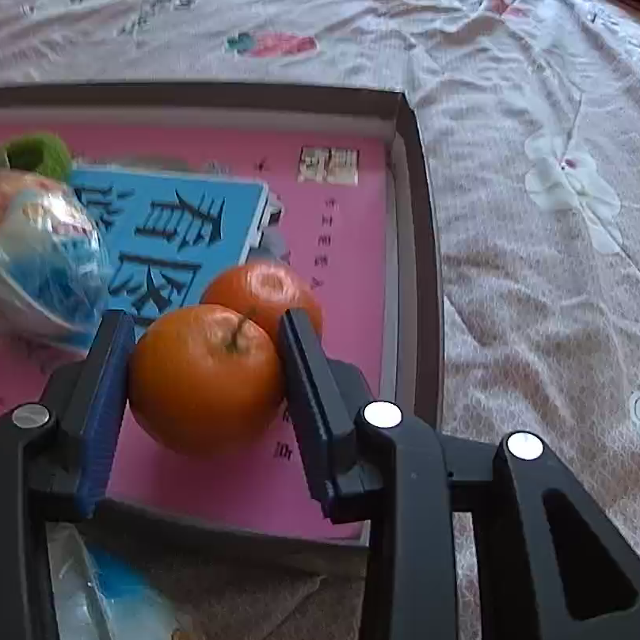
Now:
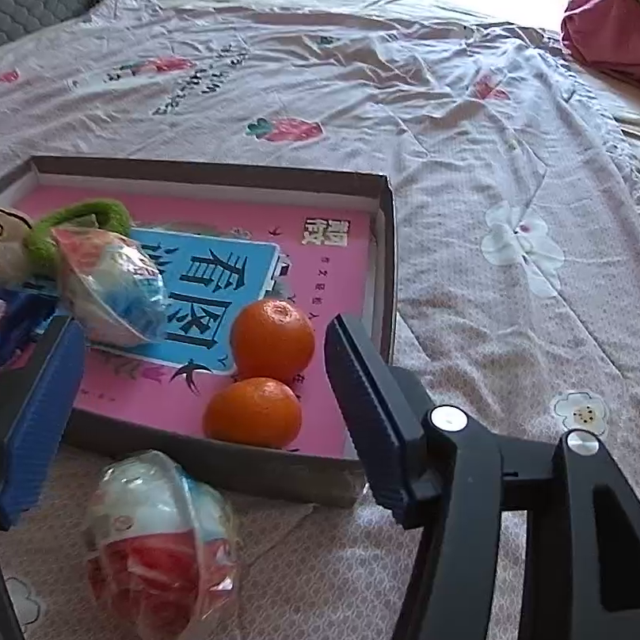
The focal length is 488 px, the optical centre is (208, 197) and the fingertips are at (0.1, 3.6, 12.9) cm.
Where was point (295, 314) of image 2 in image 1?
[289, 287]
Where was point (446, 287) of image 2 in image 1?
[490, 240]
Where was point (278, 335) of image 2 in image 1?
[262, 321]
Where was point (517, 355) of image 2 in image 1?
[590, 336]
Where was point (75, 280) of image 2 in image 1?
out of view
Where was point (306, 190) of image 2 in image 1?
[300, 111]
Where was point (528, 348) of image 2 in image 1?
[602, 327]
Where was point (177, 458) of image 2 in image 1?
[118, 532]
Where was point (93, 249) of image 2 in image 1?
[0, 201]
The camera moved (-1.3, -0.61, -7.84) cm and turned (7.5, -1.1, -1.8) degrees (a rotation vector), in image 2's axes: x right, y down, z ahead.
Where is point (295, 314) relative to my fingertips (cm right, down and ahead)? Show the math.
Match in image 1: (289, 287)
Lens distortion: small
Without the rotation = (289, 287) rotated by (-7.5, 1.1, 1.8) degrees = (298, 358)
Disparity in y = 358 − 314 = 44 px
Pixels from centre = 358 − 197 = 161 px
Depth = (focal length × move down − pixels from centre × move ahead) / disparity = (488 × (-0.61) − 161 × (-7.84)) / 44 = (-297.68 − (-1262.24)) / 44 = 964.56 / 44 = 21.9 cm
Right of the camera ≈ 4.0 cm
Down from the camera ≈ 5.4 cm
Offset = (right, down, depth) − fingertips = (4.0, 5.4, 21.9) − (0.1, 3.6, 12.9) = (3.9, 1.8, 9.0) cm
Between the fingers? no
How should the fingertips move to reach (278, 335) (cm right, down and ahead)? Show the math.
Match in image 1: (262, 321)
Lens distortion: small
Without the rotation = (262, 321) rotated by (-7.5, 1.1, 1.8) degrees = (269, 394)
Disparity in y = 394 − 335 = 59 px
Pixels from centre = 394 − 197 = 197 px
Depth = (focal length × move down − pixels from centre × move ahead) / disparity = (488 × (-0.61) − 197 × (-7.84)) / 59 = (-297.68 − (-1544.48)) / 59 = 1246.8 / 59 = 21.1 cm
Right of the camera ≈ 3.1 cm
Down from the camera ≈ 6.1 cm
Offset = (right, down, depth) − fingertips = (3.1, 6.1, 21.1) − (0.1, 3.6, 12.9) = (3.0, 2.5, 8.2) cm
Between the fingers? no
